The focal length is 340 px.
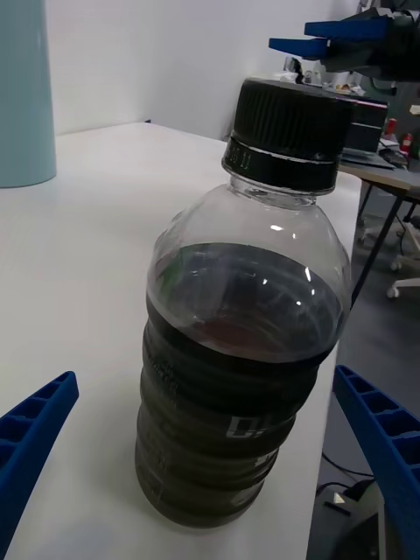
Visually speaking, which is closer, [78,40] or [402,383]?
[78,40]

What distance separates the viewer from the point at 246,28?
4.254 feet

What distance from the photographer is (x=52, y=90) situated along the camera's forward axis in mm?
651

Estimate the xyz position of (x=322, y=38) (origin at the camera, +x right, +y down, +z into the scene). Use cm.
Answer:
(17.0, -36.4, 51.0)

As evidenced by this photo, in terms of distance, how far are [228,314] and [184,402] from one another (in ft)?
0.125

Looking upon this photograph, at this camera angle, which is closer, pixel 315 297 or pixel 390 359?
pixel 315 297

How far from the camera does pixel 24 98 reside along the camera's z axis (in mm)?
417

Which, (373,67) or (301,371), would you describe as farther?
(373,67)

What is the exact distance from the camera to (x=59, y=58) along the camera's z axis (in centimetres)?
63.8

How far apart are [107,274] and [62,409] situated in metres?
0.207

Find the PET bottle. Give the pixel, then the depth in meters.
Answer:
[246, 350], 0.093 meters

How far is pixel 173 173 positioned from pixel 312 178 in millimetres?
560

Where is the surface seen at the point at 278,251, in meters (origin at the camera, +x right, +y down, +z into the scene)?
(0.019, -0.008, 0.093)

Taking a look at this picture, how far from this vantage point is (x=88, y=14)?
65.5 centimetres

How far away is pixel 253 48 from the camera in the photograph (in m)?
1.436

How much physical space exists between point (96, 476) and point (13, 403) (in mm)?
69

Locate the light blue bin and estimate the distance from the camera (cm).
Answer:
(24, 88), 41.3 cm

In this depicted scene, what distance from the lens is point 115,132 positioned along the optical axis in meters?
0.796

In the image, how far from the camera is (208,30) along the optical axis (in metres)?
1.061
